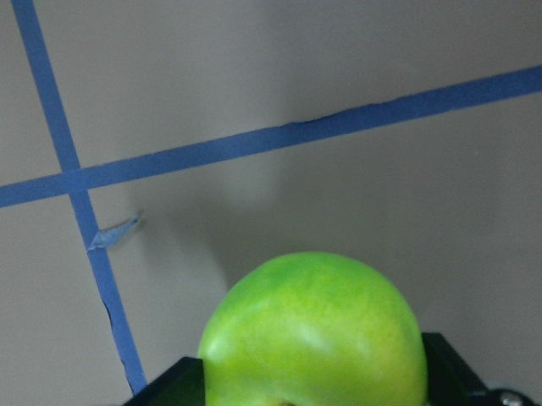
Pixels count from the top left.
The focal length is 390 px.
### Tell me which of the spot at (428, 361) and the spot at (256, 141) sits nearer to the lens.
The spot at (428, 361).

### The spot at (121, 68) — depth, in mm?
164mm.

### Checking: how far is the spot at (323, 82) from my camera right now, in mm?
158mm.

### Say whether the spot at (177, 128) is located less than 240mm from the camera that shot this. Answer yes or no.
Yes.

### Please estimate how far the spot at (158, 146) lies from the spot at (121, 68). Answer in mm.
35mm.

